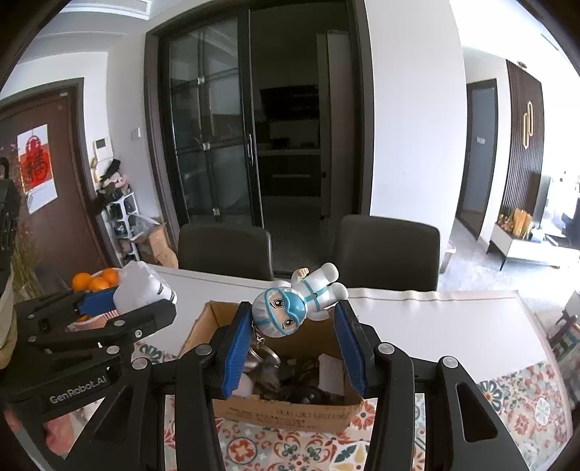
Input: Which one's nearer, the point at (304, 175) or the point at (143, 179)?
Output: The point at (143, 179).
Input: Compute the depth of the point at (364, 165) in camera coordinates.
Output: 1.16 m.
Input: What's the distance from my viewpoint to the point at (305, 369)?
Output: 0.35 m.
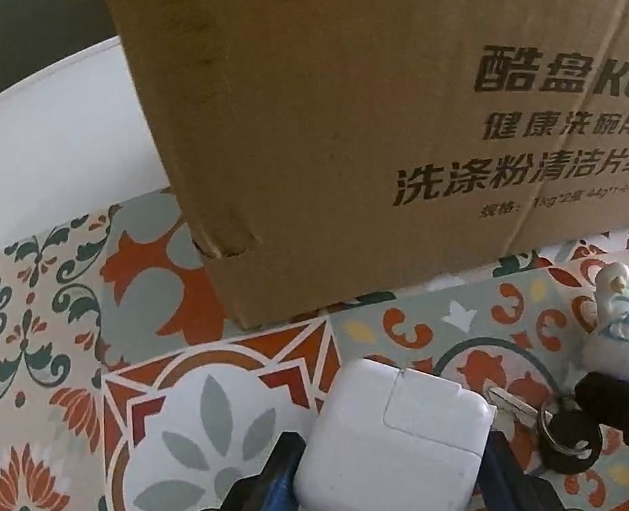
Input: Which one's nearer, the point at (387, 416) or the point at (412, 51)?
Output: The point at (412, 51).
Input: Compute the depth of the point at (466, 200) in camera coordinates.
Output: 0.12 m.
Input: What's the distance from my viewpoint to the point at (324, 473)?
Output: 0.09 m.
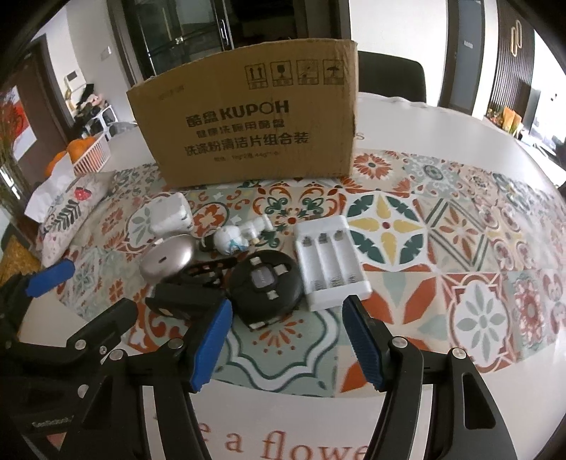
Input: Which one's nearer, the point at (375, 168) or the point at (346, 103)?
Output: The point at (346, 103).
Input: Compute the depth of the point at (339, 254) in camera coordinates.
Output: 0.17 m.
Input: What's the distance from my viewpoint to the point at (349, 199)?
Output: 0.22 m.
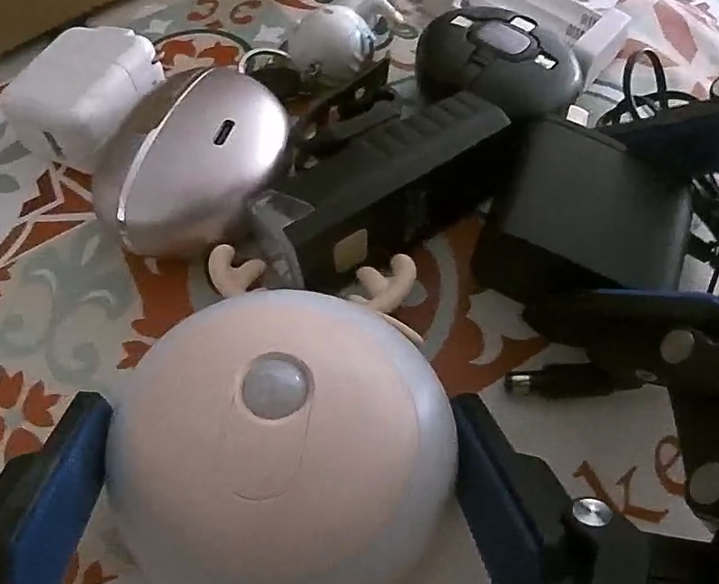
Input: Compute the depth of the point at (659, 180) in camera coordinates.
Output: 0.13 m.
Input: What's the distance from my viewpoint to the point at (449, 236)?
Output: 0.15 m.
